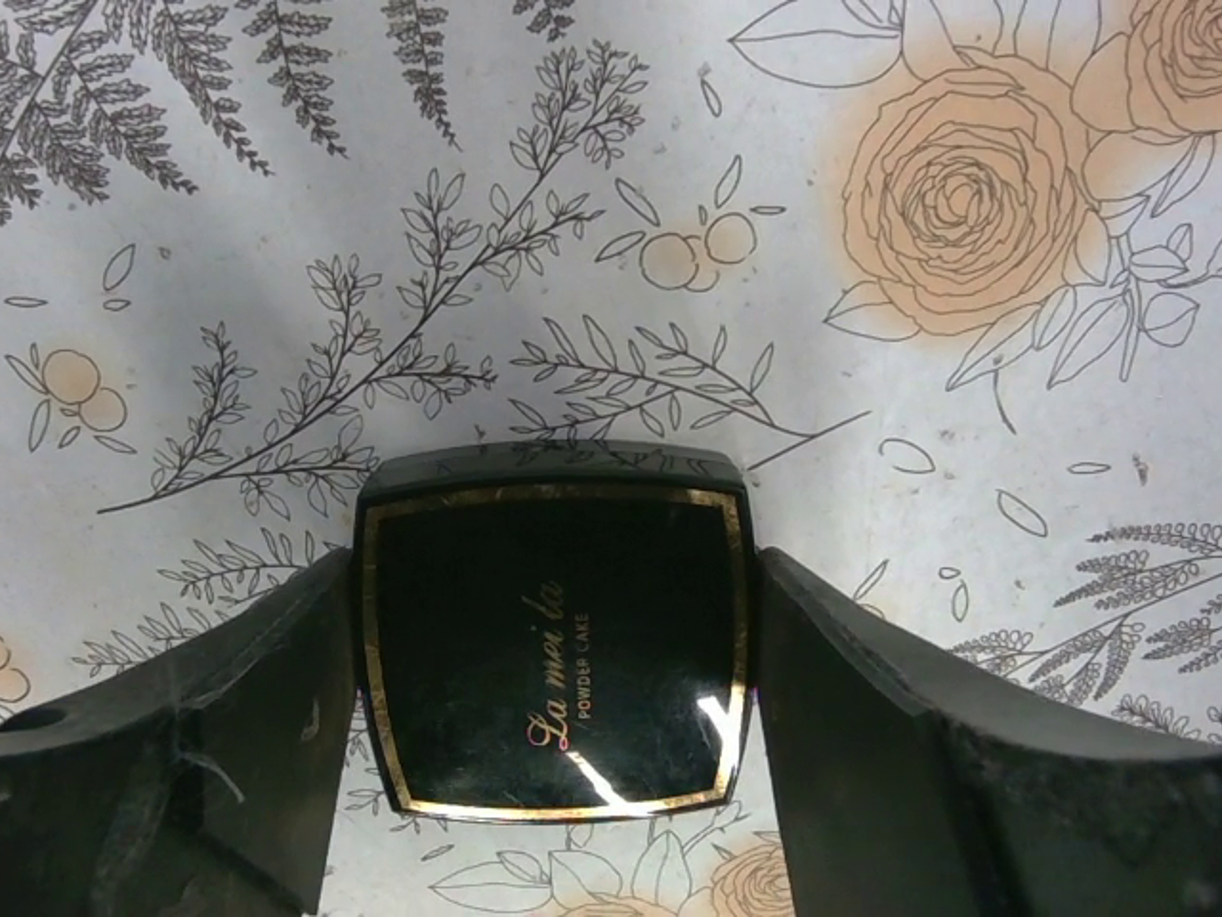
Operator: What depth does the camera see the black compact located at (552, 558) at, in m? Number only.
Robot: 0.131
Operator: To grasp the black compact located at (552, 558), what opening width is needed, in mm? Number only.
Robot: 65
